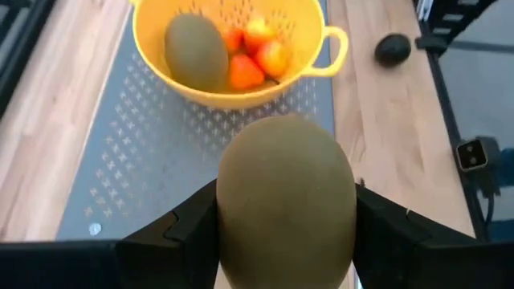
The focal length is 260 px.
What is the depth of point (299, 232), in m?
0.073
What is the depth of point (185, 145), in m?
0.238
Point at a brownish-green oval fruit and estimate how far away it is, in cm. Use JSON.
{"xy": [286, 197], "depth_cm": 7.4}
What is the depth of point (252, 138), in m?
0.082
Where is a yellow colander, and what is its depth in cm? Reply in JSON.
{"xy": [293, 16], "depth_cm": 24.4}
